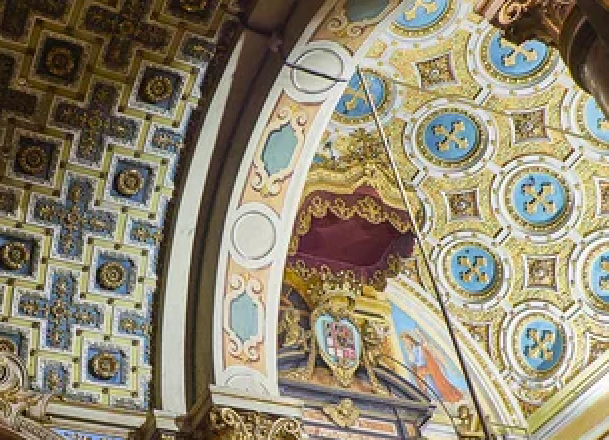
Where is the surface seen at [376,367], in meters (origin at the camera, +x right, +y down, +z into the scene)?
(0.83, 1.71, 10.91)

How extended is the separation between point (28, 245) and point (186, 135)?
1519 mm

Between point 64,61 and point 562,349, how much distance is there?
7371mm

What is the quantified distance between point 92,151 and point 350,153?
437 centimetres

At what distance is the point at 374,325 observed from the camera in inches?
444

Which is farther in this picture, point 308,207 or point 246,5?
point 308,207

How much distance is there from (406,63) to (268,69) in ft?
11.9

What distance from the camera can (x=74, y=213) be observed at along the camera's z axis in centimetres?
719

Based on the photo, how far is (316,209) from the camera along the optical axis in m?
10.7

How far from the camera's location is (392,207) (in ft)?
36.8

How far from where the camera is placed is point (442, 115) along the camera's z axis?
11.1m

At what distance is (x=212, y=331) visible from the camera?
23.2 feet

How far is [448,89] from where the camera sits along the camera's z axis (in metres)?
10.9

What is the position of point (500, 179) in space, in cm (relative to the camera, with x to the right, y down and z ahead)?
(230, -47, 1156)

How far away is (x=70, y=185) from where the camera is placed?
7.15 meters

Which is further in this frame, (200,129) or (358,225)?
(358,225)

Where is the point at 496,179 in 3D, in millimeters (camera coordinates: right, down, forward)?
(2256, -469, 11560)

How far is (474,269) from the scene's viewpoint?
11.9 metres

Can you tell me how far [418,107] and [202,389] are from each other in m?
5.27

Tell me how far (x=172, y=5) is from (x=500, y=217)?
5.98 meters
